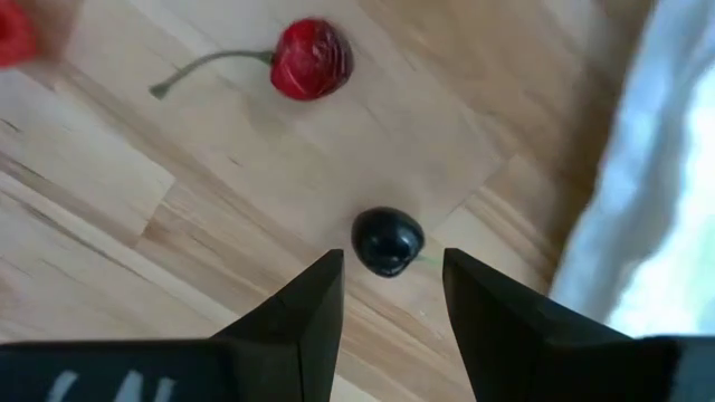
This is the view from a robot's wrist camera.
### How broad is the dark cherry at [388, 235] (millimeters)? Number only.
24

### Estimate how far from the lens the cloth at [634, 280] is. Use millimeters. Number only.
122

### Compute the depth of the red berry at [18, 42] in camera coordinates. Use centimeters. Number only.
10.7

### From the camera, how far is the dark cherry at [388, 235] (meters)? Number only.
0.122

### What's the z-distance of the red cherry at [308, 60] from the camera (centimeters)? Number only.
10.0

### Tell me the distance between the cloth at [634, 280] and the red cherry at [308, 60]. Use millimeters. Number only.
128

